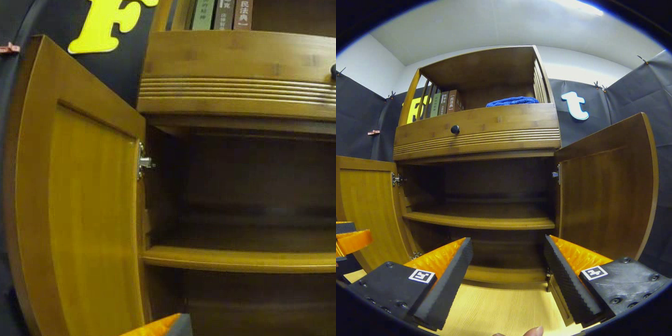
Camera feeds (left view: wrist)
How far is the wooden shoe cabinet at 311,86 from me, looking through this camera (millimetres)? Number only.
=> 358
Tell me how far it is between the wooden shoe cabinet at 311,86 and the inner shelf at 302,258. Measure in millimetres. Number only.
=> 289
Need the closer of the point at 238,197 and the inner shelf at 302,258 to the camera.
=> inner shelf at 302,258
